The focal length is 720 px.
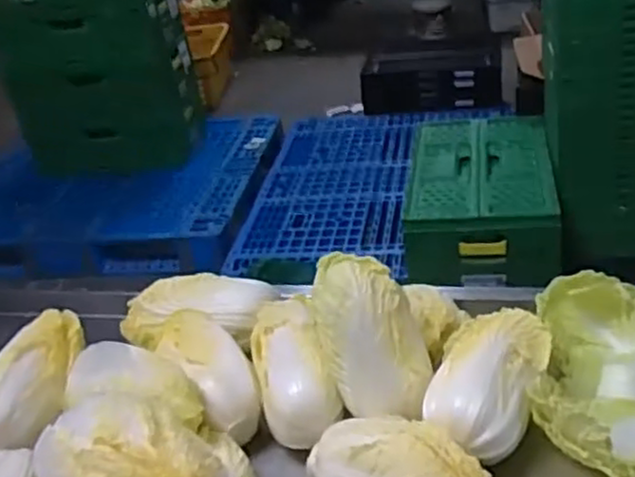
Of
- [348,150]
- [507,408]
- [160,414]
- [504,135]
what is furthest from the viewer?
[348,150]

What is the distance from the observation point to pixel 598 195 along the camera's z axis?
1957 mm

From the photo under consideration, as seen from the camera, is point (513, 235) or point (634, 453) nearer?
point (634, 453)

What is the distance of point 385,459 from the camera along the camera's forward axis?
60.4cm

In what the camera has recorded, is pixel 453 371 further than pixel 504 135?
No

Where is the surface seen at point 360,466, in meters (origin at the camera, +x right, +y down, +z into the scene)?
(0.037, 0.192, 0.615)

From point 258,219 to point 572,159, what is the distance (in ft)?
3.635

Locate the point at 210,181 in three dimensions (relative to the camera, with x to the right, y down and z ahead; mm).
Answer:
(-409, -222, 2797)

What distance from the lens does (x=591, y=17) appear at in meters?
1.700

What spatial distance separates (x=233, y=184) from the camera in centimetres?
278.8

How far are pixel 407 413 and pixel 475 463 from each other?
0.097 meters

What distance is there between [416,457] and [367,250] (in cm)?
167.5

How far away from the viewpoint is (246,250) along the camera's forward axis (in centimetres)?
237.9

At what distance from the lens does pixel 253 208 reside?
8.647 feet

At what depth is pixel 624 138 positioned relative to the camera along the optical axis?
1.842 meters

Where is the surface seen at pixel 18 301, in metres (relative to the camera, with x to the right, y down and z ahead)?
(-0.420, 0.088, 1.048)

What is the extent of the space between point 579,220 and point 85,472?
1.743 metres

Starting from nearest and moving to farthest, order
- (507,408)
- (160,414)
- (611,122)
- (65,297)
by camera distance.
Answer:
(160,414), (507,408), (65,297), (611,122)

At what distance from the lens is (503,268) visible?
1.892m

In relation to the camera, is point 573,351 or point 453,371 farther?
point 573,351

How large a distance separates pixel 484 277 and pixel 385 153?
104.5cm

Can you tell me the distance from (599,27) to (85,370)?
1.478 metres

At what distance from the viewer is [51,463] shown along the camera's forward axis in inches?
22.73
